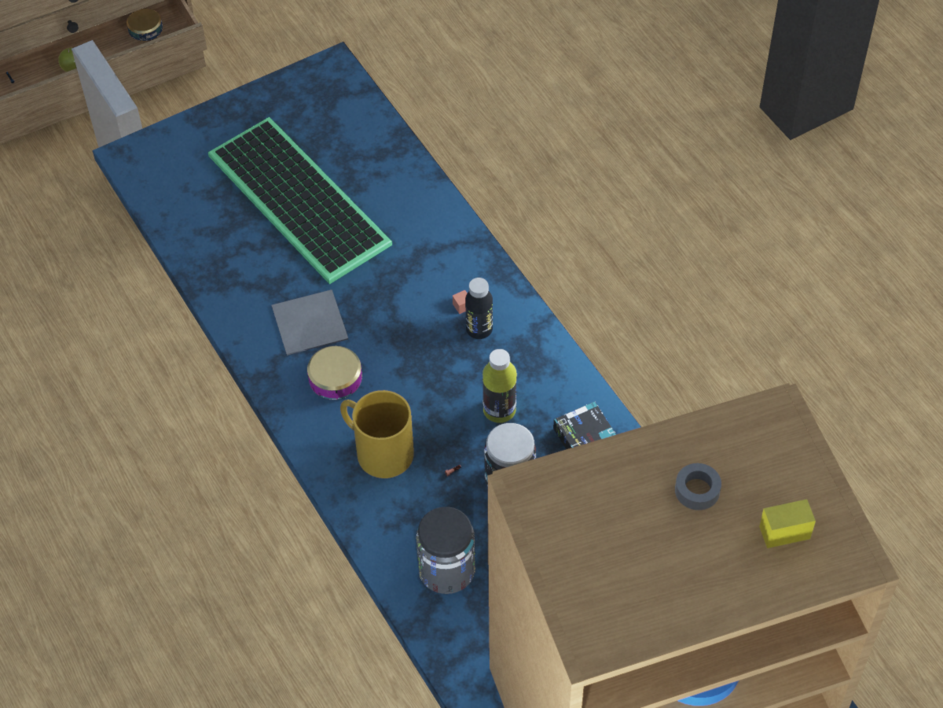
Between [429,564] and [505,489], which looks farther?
[429,564]

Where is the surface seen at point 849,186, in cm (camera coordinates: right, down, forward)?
(90.2, -39.8, 433.1)

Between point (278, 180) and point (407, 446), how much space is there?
611 millimetres

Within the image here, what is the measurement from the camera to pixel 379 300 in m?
2.991

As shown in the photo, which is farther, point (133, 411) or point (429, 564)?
point (133, 411)

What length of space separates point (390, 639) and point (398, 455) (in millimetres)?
1014

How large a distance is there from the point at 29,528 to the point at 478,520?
1437 millimetres

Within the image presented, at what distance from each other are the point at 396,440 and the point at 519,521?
611mm

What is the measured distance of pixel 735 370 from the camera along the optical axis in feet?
13.242

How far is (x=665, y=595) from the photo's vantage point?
207.9cm

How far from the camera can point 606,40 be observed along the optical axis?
4612 millimetres

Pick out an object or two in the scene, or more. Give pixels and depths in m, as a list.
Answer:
- block (787,523): 2.080 m
- keyboard (300,200): 3.091 m

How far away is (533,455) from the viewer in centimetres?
271.8

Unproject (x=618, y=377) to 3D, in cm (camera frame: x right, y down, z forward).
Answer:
(32.7, 5.1, 403.1)

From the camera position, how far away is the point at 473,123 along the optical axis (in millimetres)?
4458

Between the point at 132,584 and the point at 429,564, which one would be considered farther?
the point at 132,584

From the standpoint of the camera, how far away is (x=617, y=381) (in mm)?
4023

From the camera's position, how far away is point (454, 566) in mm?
2613
